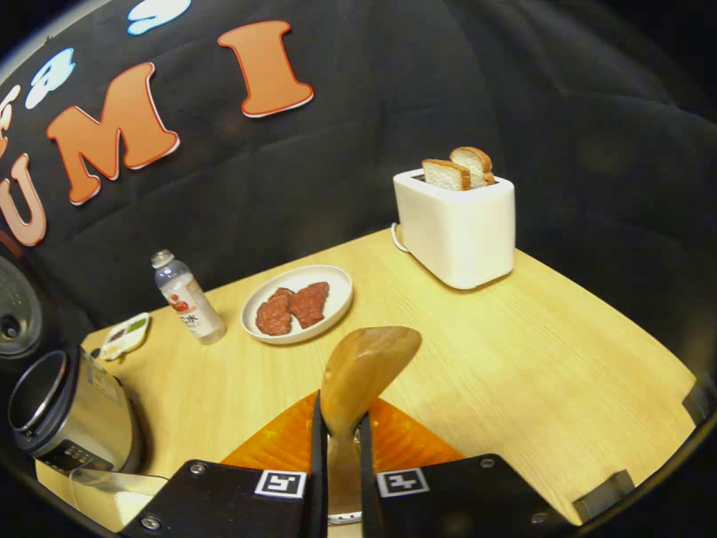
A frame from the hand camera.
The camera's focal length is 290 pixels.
Euclidean the wooden spoon at column 368, row 375–the small bottle at column 187, row 298:
42 cm.
Euclidean the surface at column 297, row 437–the small sauce dish at column 123, row 335:
71 cm.
Euclidean the surface at column 236, row 181–the white toaster at column 457, row 222:
49 cm.
Euclidean the surface at column 142, row 388–the surface at column 489, row 156:
102 cm.
Euclidean the surface at column 547, row 310–the surface at column 219, row 301:
63 cm.
the small bottle at column 187, row 298 depth from viewpoint:
40 cm.
the white toaster at column 457, row 222 camera distance:
34 cm.
camera-to-surface at column 547, row 310 distance:
32 cm.
